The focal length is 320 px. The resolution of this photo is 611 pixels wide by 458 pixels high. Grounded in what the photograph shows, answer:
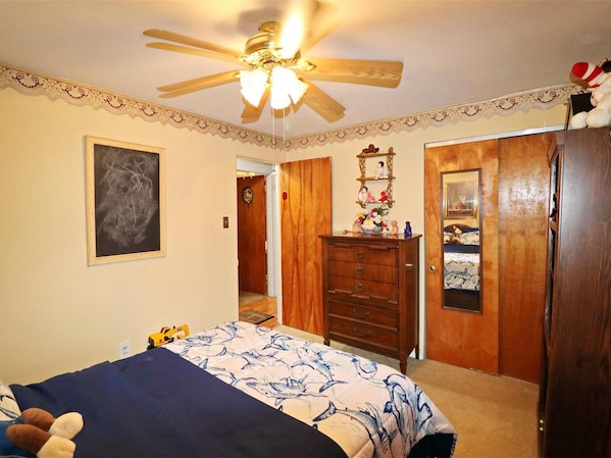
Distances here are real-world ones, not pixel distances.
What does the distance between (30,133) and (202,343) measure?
1.76 metres

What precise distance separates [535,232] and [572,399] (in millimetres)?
1479

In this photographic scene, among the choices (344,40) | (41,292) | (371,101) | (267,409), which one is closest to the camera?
(267,409)

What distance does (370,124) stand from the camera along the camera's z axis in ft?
10.9

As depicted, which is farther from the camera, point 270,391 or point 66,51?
point 66,51

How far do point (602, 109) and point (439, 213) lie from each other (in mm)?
1600

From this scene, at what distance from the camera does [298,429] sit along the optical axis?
1.14m

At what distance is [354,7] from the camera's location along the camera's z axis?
1461 mm

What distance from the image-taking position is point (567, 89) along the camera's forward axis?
7.98 feet

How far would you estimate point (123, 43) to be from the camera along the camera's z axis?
1722 millimetres

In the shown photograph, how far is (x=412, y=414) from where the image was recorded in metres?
1.43

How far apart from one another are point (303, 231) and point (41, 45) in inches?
106

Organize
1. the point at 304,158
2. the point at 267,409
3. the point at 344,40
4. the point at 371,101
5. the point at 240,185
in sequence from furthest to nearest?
the point at 240,185 > the point at 304,158 > the point at 371,101 > the point at 344,40 > the point at 267,409

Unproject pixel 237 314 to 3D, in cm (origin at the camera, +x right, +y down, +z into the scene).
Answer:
(-74, 93, 344)

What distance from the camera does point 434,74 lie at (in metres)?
2.20

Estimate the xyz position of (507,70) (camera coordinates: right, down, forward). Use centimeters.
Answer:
(135, -106, 217)

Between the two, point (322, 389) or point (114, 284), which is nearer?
point (322, 389)

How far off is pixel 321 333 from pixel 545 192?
2499mm

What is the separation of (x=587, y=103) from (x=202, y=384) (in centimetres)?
234

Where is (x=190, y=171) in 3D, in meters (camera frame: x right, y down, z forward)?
(-1.08, -0.53, 2.97)

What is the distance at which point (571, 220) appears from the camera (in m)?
1.47

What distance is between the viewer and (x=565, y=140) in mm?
1474

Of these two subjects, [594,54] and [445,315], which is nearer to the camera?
[594,54]
